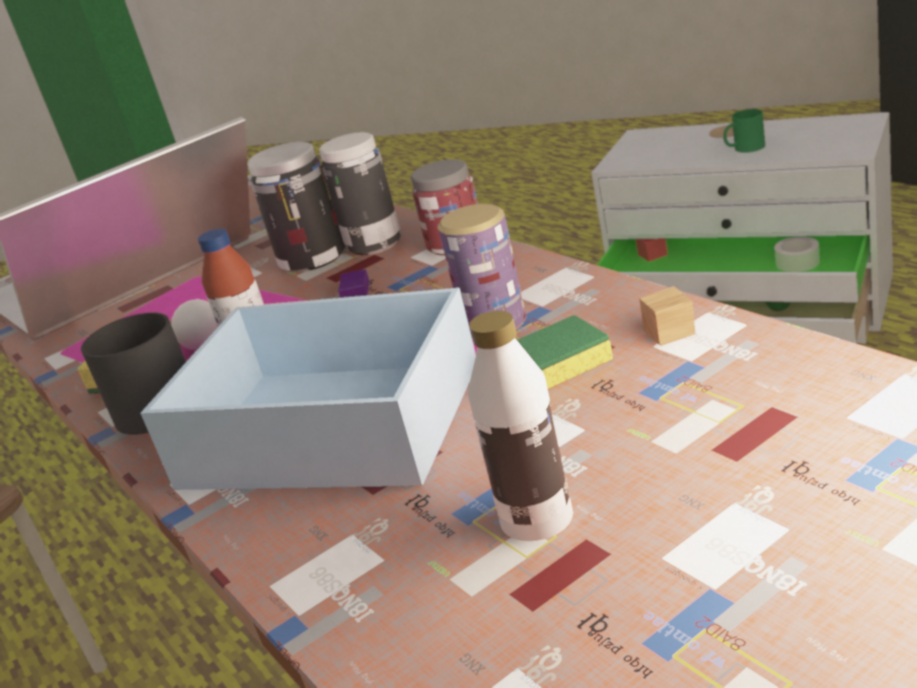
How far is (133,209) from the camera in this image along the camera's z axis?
1268 mm

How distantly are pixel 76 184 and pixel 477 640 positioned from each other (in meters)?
0.78

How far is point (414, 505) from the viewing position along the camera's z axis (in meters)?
0.82

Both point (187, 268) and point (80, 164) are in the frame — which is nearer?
point (187, 268)

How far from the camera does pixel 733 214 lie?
8.606ft

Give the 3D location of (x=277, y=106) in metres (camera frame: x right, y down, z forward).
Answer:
(-0.953, -1.250, 5.411)

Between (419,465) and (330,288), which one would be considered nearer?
(419,465)

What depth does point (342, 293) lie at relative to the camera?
3.878 feet

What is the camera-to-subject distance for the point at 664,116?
4510 mm

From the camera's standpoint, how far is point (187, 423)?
868 millimetres

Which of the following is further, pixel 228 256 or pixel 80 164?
pixel 80 164

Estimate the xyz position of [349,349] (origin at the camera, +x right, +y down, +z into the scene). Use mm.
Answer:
(-108, 5, 1017)

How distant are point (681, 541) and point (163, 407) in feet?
1.51

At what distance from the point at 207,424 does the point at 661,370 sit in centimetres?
39.6

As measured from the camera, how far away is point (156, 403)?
0.89 metres

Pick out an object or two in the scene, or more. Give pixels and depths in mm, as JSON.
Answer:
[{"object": "jar", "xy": [440, 196], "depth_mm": 1199}, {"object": "can", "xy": [481, 261], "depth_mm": 986}]

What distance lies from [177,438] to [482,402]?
1.041ft

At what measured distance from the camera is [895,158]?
10.966ft
